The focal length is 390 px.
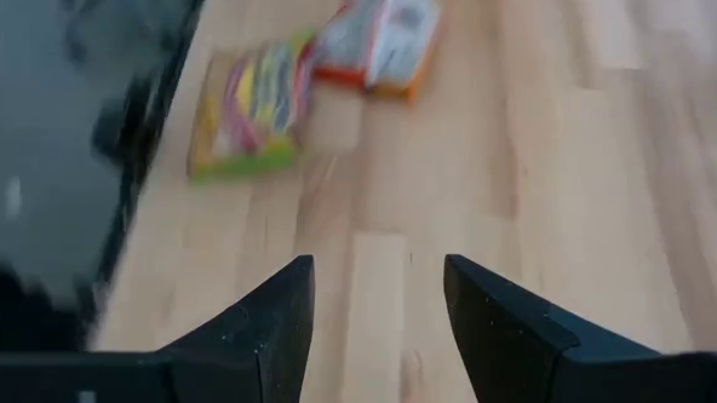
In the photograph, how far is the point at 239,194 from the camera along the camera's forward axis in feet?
1.14

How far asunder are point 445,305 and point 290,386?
24.4 centimetres

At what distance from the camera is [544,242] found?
320 millimetres

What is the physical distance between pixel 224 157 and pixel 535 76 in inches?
12.01

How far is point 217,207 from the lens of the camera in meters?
0.34

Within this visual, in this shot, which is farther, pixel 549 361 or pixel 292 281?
pixel 292 281

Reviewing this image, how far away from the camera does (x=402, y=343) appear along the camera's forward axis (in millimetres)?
293

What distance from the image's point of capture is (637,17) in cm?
41.4

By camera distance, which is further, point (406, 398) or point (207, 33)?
point (207, 33)

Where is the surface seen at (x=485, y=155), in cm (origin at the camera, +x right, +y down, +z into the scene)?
(11.3, -4.1, 35.4)

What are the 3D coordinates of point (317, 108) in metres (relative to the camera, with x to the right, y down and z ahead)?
(-0.040, -0.091, 0.382)

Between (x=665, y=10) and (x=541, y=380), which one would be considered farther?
(x=665, y=10)

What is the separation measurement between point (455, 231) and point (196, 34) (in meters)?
0.35

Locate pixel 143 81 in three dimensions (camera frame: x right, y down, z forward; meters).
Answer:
(-0.210, -0.117, 0.376)

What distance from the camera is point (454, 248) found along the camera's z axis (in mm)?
320

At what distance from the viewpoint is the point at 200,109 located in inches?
13.57

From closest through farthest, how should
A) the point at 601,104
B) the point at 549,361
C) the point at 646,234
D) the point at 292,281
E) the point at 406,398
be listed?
the point at 549,361, the point at 292,281, the point at 406,398, the point at 646,234, the point at 601,104

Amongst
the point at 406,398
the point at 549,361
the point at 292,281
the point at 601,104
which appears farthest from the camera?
the point at 601,104

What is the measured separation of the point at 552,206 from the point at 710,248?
0.392 feet

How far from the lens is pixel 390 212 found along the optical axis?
1.099ft

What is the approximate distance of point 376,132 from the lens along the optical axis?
1.207ft

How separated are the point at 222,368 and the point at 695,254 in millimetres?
387

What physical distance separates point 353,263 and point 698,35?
0.41 m
